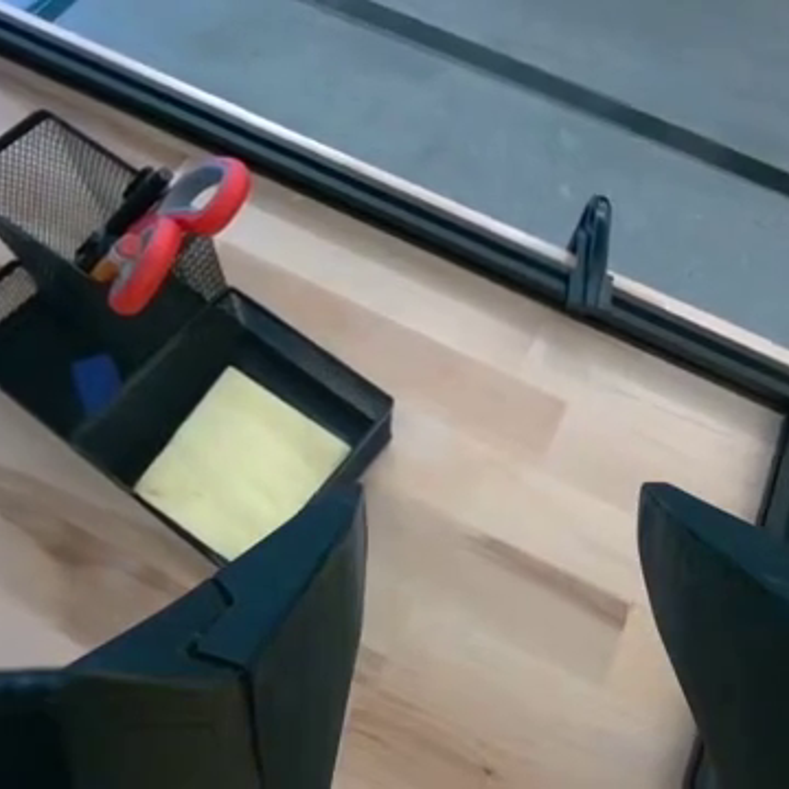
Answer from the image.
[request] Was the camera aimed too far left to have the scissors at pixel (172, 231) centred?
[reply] no
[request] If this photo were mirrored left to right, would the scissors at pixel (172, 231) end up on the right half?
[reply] yes
